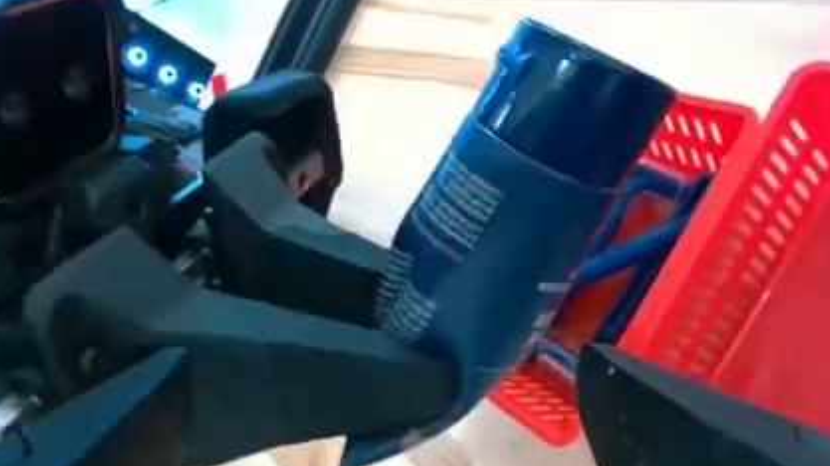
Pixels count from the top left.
How broad is the cap? Reply in plain English. Answer: In reality, the cap is 1.7 cm wide.
The blue tube near (514, 198) is how far from the camera? Reply in plain English. Answer: Along the camera's viewing axis, the blue tube near (514, 198) is 10.3 cm out.
The red basket near (811, 305) — depth? Reply in plain English. Answer: The range from the camera to the red basket near (811, 305) is 25.9 cm.
What length does the cap have? Reply in plain English. Answer: The longest visible dimension of the cap is 2.5 cm.
